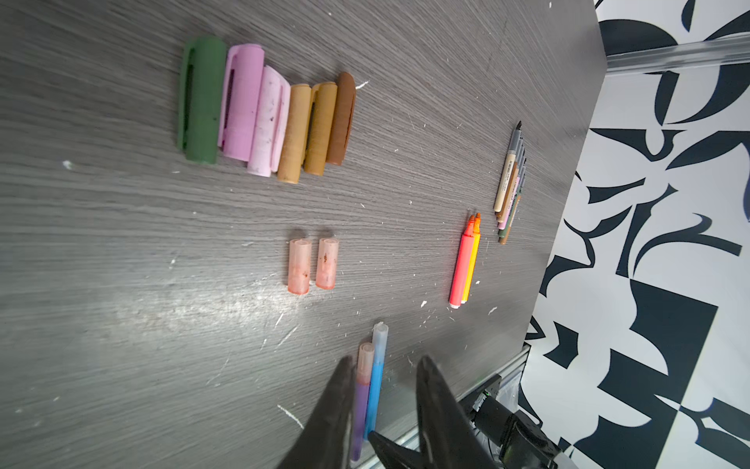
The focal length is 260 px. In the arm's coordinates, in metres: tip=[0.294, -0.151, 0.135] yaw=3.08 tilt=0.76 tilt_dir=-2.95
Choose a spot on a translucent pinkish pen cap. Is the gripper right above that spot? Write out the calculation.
Translucent pinkish pen cap: pixel (300, 246)
Spot straight below the gripper: (263, 264)
Error right in the image: about 0.022 m
Error up in the image: about 0.010 m
Image right, in the arm's axes = (cos(yaw), sin(yaw)) = (cos(3.08), sin(3.08)) = (-0.998, 0.062)
Image up, in the arm's axes = (-sin(yaw), cos(yaw)) = (-0.062, -0.998)
Move = error right * image right + error up * image up = 0.022 * (-0.998, 0.062) + 0.010 * (-0.062, -0.998) = (-0.023, -0.009) m
New position = tip + move = (0.294, -0.151) + (-0.023, -0.009) = (0.271, -0.160) m
Distance to move = sqrt((-0.023)^2 + (-0.009)^2) = 0.025 m
Lined up (within 0.02 m)? 0.025 >= 0.02, so no
